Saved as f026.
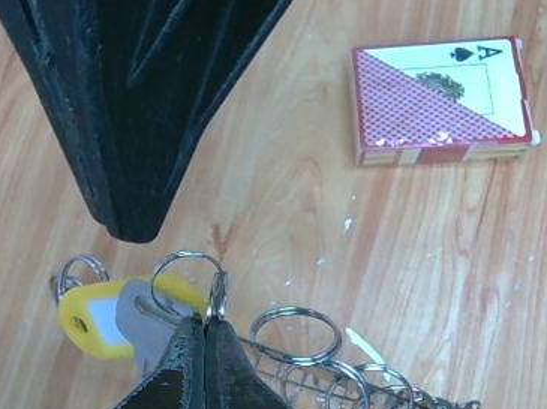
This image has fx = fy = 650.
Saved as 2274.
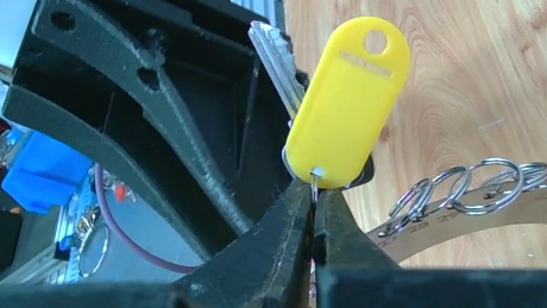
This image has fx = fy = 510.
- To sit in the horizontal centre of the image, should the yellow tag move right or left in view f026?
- Right.
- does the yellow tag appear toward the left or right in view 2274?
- Right.
